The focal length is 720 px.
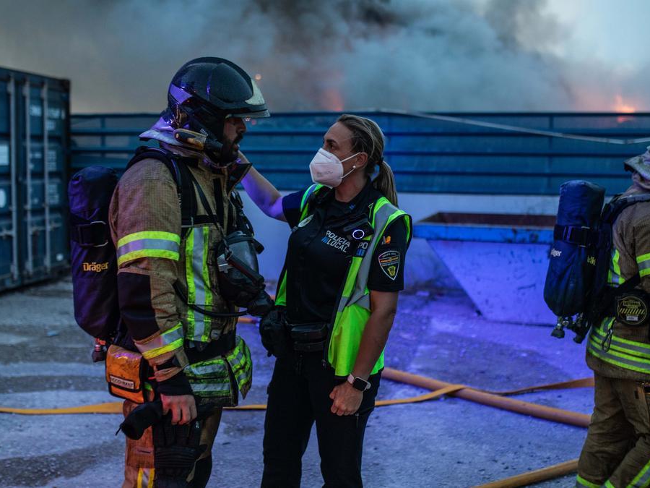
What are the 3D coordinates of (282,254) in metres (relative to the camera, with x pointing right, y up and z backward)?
(-0.50, -0.13, -8.49)

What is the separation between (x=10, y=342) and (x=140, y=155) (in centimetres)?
428

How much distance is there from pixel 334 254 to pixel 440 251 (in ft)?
13.9

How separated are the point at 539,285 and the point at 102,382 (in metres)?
3.89

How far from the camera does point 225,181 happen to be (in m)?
2.66

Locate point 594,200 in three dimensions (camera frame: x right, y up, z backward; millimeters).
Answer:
(1133, 183, -3092)

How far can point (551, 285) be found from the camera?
3.17 m

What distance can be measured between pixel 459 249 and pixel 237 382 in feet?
14.5

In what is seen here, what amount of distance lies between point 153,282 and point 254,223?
6398 mm

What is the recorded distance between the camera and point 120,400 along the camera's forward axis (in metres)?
4.64

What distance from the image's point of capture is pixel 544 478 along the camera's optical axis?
3611 millimetres

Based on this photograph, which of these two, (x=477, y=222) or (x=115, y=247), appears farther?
(x=477, y=222)

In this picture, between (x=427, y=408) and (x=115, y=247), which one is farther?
(x=427, y=408)

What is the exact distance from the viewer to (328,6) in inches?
517

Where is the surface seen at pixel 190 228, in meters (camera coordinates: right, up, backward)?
(-0.46, 0.05, -2.43)

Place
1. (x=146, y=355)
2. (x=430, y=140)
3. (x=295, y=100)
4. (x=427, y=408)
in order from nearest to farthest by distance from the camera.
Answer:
(x=146, y=355) < (x=427, y=408) < (x=430, y=140) < (x=295, y=100)

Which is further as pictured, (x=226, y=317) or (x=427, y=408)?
(x=427, y=408)

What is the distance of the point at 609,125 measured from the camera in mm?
8052

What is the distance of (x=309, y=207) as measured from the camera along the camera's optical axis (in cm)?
297

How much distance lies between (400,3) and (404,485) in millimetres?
11353

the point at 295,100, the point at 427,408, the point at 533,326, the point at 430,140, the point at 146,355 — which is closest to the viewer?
the point at 146,355

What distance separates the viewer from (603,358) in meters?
3.06

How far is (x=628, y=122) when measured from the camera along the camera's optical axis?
804 cm
